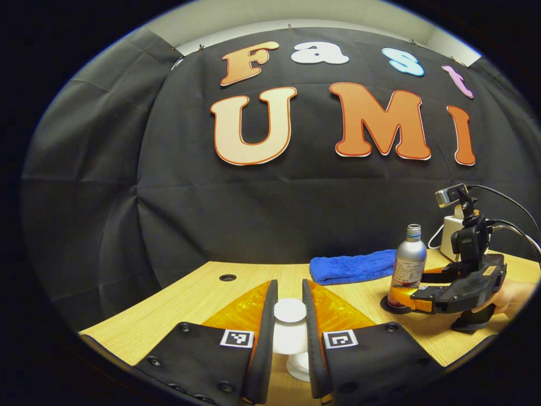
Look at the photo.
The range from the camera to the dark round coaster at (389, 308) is 25.0 cm.
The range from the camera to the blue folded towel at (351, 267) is 47.2 cm.
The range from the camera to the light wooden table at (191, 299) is 37.7 cm.
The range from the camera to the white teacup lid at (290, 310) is 9.3 cm.
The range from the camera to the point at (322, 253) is 58.9 cm.
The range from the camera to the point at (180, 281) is 48.3 cm.
